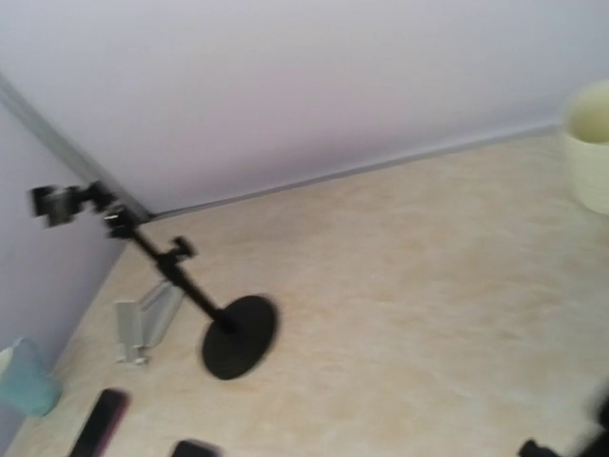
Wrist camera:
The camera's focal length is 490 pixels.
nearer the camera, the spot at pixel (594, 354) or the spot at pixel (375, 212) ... spot at pixel (594, 354)
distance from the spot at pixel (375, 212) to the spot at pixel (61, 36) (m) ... 0.577
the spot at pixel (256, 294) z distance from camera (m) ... 0.628
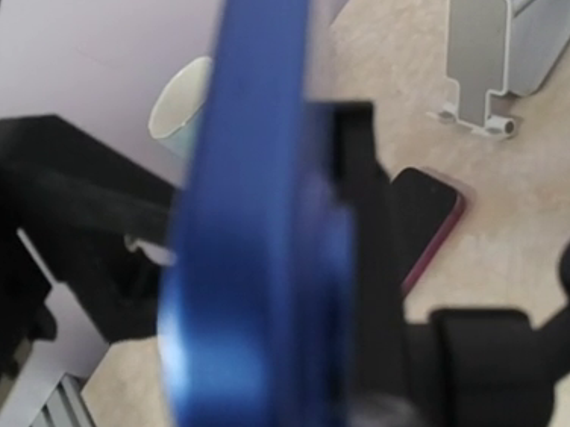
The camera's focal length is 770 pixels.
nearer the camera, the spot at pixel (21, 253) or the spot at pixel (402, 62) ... spot at pixel (21, 253)
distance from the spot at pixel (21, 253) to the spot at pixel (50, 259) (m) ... 0.010
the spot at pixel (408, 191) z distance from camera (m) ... 0.533
